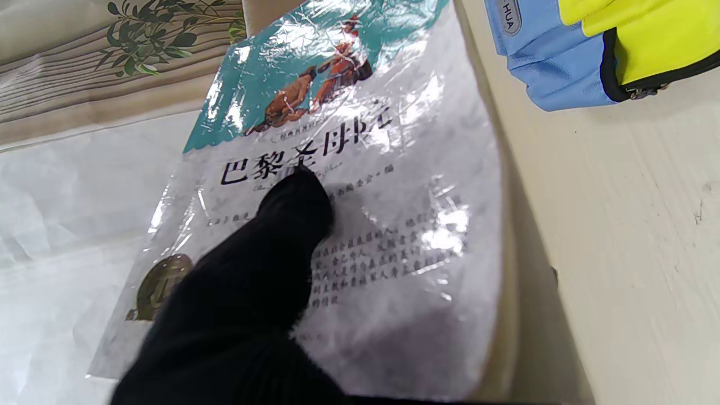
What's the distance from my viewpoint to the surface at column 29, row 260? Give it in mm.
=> 597mm
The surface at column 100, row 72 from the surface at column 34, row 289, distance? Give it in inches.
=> 18.8in
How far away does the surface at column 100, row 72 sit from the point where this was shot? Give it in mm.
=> 690mm
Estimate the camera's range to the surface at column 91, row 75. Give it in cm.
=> 69.1cm
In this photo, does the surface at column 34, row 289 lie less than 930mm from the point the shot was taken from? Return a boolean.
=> True
